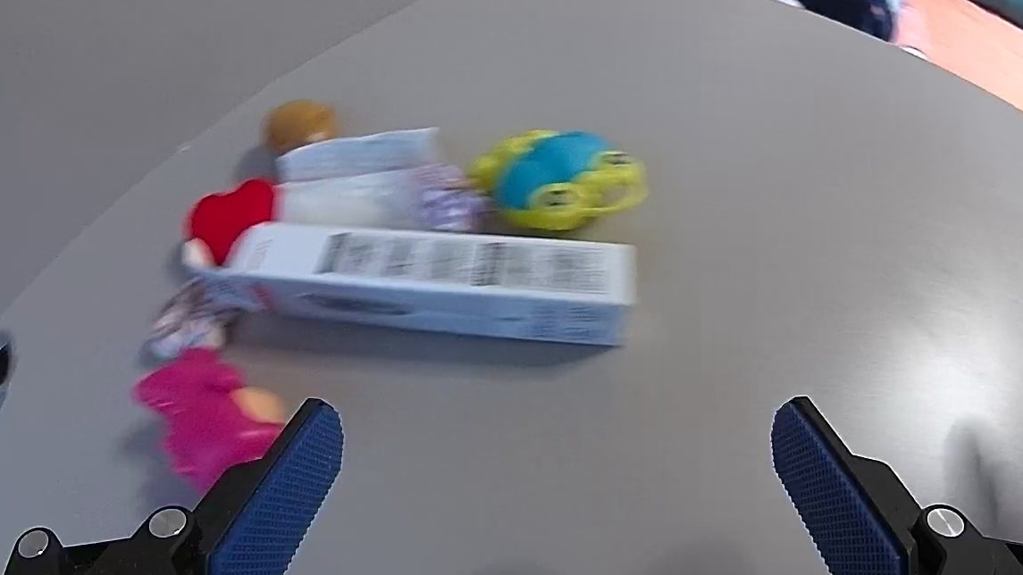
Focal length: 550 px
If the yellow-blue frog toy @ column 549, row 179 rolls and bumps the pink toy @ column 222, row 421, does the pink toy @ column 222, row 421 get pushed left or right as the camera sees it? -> left
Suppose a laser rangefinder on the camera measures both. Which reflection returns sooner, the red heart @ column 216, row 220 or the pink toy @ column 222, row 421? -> the pink toy
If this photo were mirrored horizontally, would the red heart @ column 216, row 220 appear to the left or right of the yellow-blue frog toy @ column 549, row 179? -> right
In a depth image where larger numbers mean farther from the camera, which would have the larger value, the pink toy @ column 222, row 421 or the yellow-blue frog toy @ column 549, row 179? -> the yellow-blue frog toy
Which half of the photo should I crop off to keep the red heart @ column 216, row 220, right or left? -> right
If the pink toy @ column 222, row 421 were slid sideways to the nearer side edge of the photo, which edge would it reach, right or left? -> left
